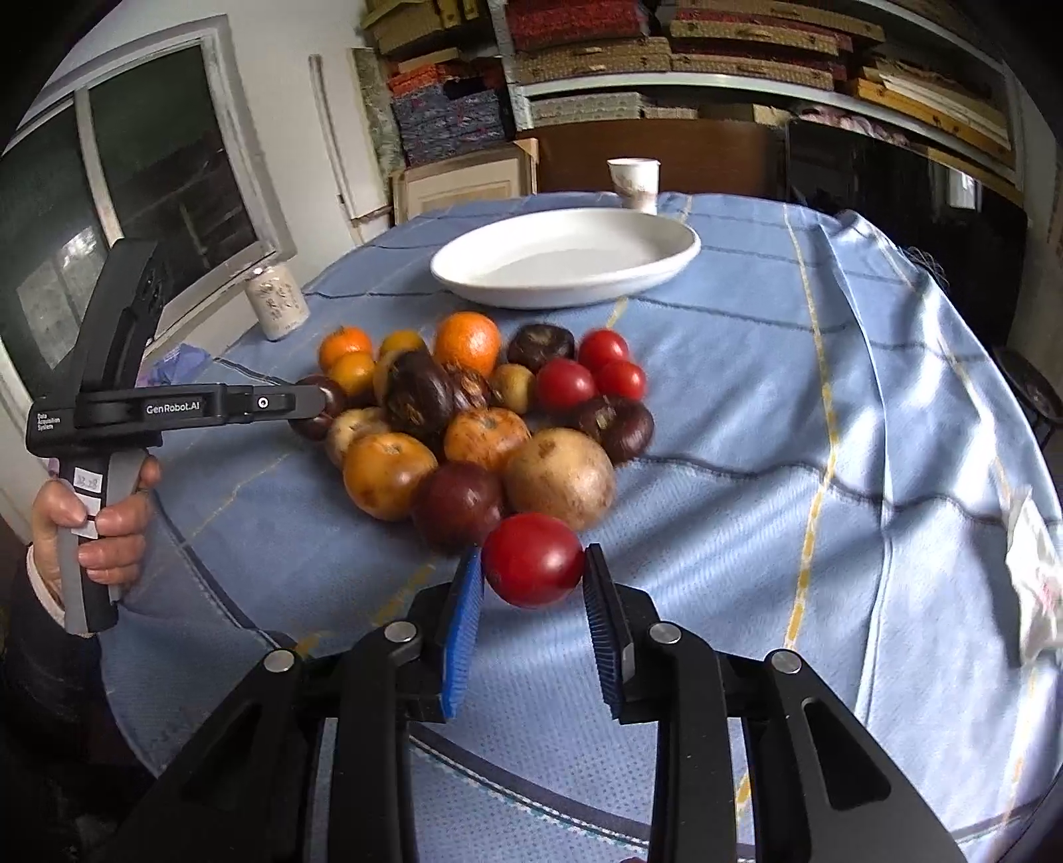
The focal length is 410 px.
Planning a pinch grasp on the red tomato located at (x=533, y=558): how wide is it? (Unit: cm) 3 cm.
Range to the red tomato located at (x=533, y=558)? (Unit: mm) 115 mm.
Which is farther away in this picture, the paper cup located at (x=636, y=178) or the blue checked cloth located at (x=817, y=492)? The paper cup.
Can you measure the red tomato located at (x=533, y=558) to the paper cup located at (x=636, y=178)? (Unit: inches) 22 in.
